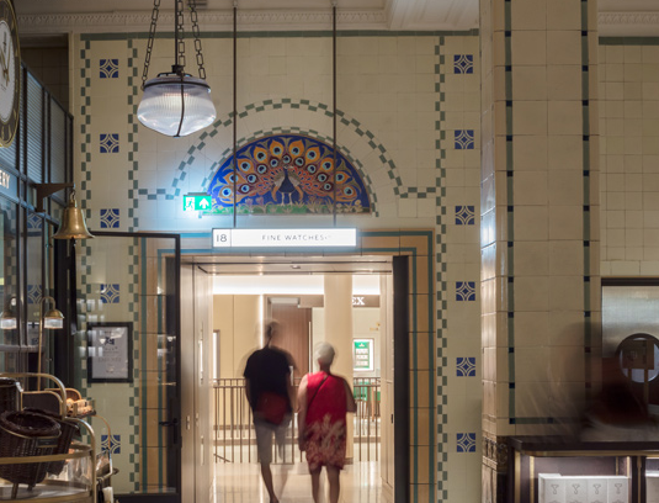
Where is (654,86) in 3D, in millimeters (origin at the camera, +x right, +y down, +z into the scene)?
(3001, -1519, 9044)

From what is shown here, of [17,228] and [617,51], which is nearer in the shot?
[17,228]

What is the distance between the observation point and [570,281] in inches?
190

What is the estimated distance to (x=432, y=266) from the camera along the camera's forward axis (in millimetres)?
8856

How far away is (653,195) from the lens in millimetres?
9005

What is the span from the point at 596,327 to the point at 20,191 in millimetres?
4445

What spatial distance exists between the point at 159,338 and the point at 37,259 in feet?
4.29

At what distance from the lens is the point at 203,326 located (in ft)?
33.7

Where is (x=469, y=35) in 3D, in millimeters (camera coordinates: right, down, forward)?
(1297, -2001, 8996)

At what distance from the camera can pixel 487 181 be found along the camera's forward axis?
16.3 ft

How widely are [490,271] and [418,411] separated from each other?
13.4 feet

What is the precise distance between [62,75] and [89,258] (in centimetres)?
185

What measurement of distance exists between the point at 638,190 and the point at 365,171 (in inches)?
99.5

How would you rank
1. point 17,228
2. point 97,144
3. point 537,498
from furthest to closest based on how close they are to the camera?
point 97,144
point 17,228
point 537,498

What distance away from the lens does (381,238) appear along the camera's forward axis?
8.86 meters

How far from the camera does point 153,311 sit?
27.7 feet

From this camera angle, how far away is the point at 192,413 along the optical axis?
30.2 feet

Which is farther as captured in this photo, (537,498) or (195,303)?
(195,303)

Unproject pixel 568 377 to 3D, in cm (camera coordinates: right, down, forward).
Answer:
(118, 62, 479)

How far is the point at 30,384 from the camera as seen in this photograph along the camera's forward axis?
7.59 metres

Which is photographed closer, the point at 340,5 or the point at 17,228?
the point at 17,228

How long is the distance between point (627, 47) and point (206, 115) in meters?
4.34

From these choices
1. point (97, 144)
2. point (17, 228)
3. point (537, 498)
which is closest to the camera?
point (537, 498)
